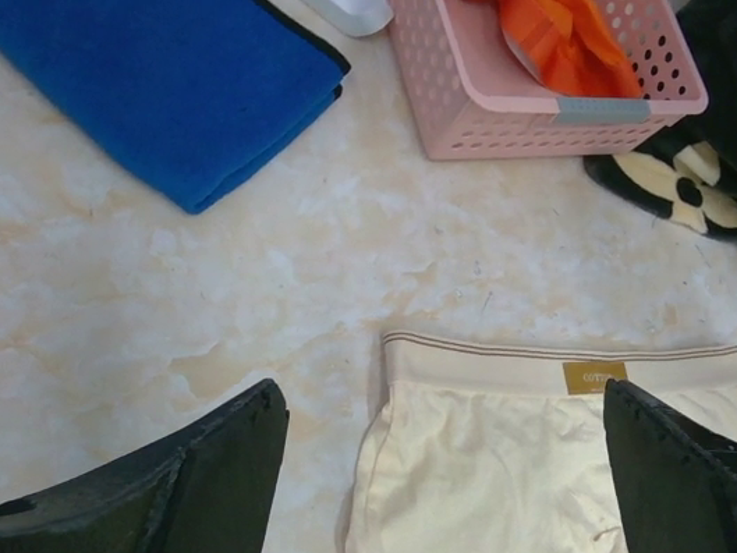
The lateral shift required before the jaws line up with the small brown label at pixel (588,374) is 10.2 cm right.
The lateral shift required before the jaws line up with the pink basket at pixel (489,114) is 2.8 cm right.
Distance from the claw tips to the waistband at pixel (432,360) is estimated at 23.3 cm.
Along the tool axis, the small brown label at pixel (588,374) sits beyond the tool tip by 16.5 cm.
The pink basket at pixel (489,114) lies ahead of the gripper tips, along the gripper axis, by 25.6 cm.
